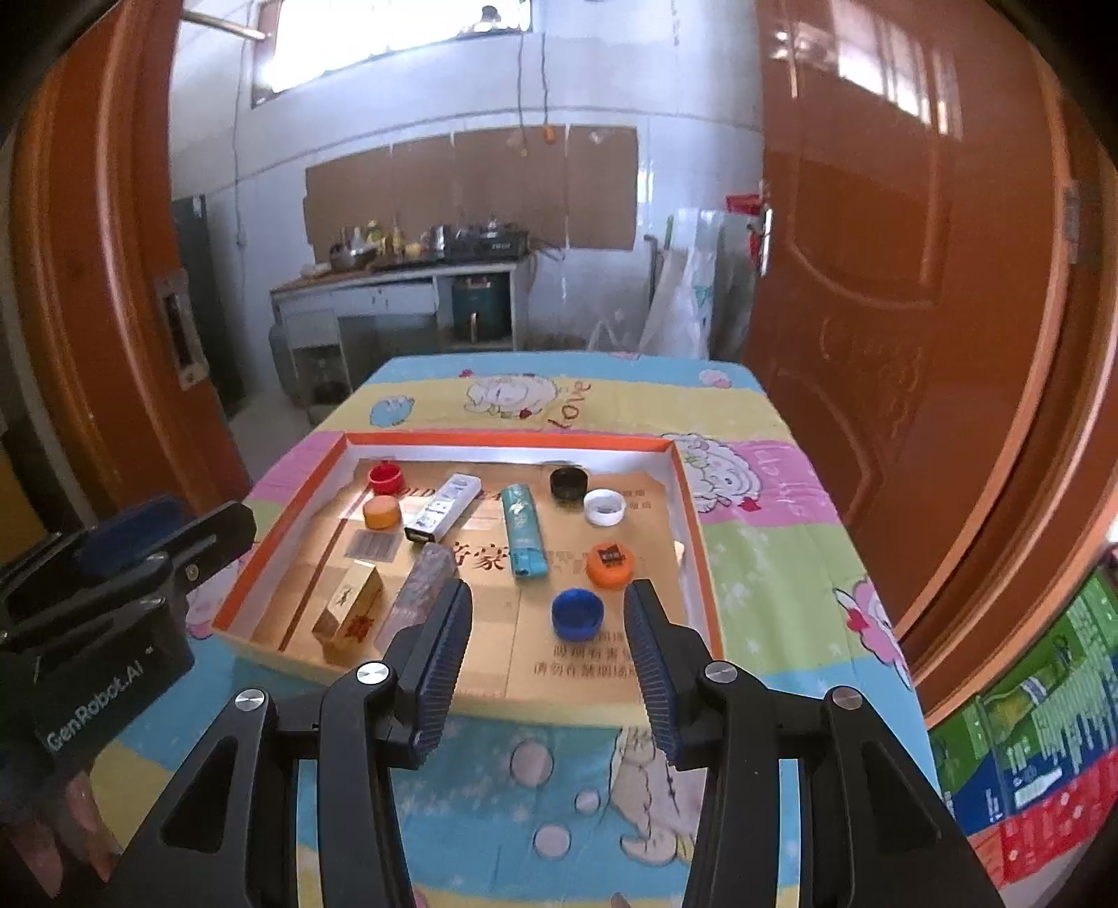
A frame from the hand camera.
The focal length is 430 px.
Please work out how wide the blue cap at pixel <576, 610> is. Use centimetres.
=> About 3.0 centimeters
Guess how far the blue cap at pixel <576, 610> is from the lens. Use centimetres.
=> About 24.0 centimeters
